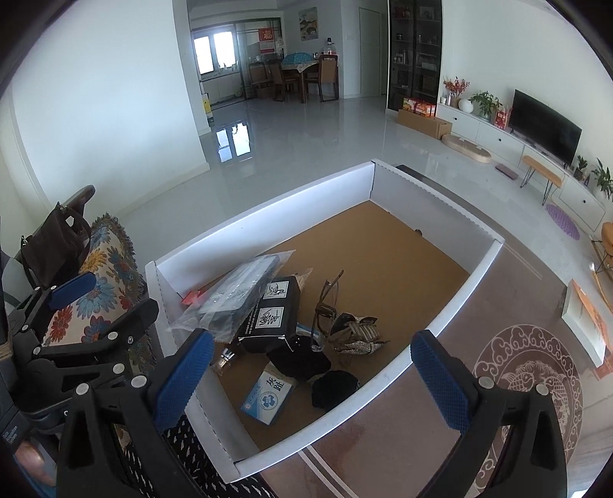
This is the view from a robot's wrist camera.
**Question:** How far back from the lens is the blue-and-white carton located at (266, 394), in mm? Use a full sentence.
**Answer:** Seen from the camera, the blue-and-white carton located at (266, 394) lies at a depth of 251 mm.

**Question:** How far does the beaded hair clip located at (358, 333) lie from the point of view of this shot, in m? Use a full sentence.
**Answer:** The beaded hair clip located at (358, 333) sits 0.270 m from the camera.

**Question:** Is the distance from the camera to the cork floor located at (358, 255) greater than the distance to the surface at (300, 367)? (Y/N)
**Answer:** Y

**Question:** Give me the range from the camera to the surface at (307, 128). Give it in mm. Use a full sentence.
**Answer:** Relative to the camera, the surface at (307, 128) sits at a depth of 2383 mm.

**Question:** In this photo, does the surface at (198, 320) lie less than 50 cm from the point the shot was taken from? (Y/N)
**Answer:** Y

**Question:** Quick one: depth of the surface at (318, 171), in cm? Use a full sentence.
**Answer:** From the lens, the surface at (318, 171) is about 167.2 cm away.

